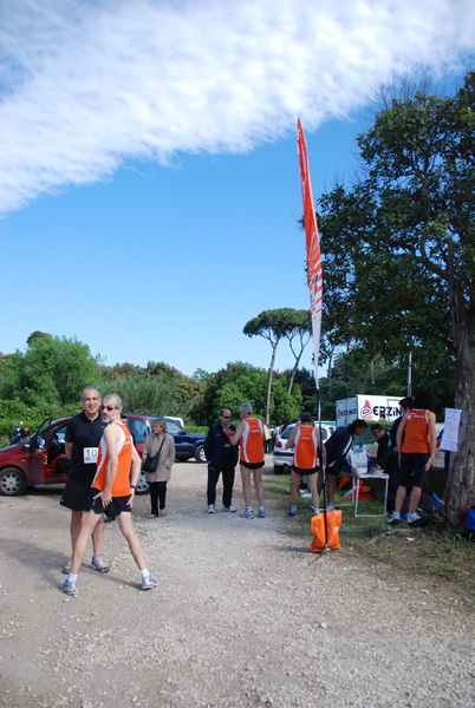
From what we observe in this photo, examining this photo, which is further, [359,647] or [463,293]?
[463,293]

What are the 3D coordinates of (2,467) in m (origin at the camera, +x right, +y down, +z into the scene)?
(-4.41, 2.14, 10.67)

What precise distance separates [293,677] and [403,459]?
13.5ft

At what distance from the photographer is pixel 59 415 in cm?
2712

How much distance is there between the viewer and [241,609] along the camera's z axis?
4754mm

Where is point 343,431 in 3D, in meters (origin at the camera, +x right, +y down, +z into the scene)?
(1.68, 1.23, 9.02)

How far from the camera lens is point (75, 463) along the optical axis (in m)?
5.52

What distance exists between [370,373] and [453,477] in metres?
37.1

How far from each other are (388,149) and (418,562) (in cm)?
541

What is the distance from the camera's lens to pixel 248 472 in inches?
352

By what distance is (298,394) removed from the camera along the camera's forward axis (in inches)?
2098

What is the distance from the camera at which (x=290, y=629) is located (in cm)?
431

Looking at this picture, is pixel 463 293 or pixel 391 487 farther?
pixel 391 487

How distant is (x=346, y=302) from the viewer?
851 centimetres

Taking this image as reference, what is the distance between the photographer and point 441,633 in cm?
424

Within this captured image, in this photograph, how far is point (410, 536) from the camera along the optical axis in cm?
678

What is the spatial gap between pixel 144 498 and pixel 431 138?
26.2 feet

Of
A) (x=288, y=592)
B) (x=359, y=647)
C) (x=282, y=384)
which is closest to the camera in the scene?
(x=359, y=647)

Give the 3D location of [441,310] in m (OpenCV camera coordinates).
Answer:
(2.82, -0.60, 7.84)

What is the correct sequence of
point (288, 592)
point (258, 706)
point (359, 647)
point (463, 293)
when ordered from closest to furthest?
point (258, 706)
point (359, 647)
point (288, 592)
point (463, 293)

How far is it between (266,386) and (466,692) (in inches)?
1968

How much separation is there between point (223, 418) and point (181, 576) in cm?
400
